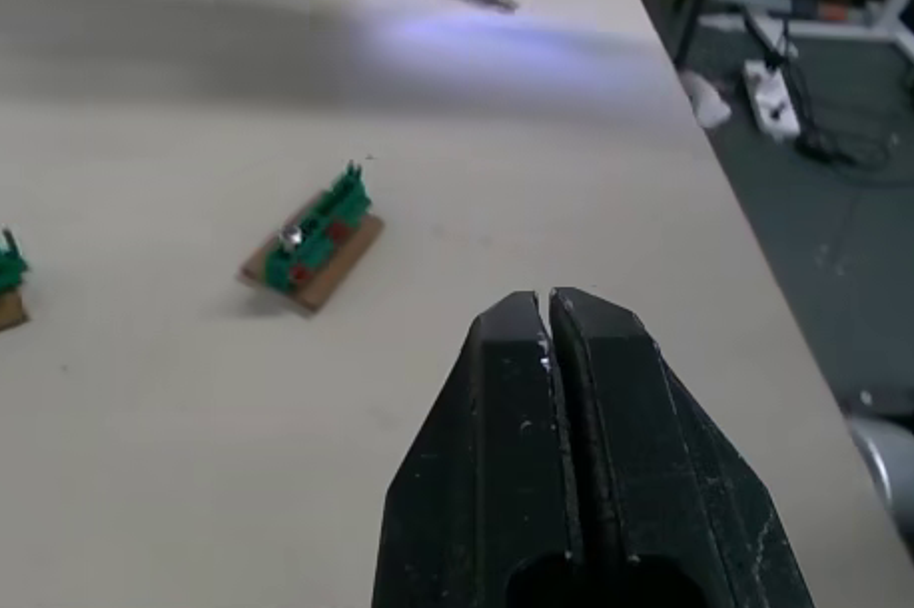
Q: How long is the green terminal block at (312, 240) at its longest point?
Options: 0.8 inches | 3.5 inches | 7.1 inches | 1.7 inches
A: 1.7 inches
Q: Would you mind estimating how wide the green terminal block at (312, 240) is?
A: 0.6 inches
